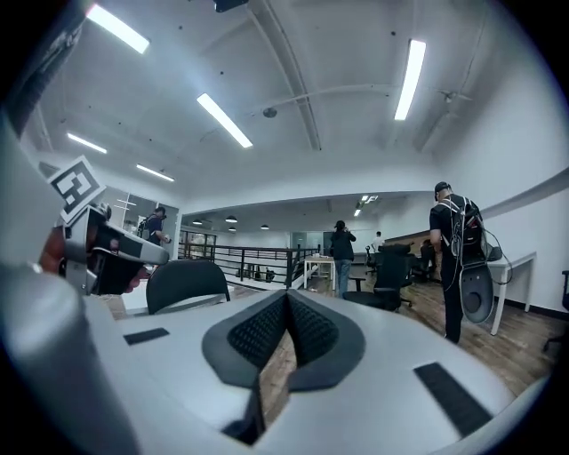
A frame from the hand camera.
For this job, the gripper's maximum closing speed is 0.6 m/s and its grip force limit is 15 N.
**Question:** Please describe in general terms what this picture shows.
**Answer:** A wide-angle view from a gripper shows an office-like room with several people, black chairs, tables, a railing and long ceiling lights.

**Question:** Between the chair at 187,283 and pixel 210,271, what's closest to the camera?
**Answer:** chair at 187,283

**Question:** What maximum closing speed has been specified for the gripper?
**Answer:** 0.6 m/s

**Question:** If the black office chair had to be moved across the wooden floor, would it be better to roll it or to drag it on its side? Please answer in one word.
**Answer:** Roll

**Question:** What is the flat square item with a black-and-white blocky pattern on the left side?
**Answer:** A fiducial marker

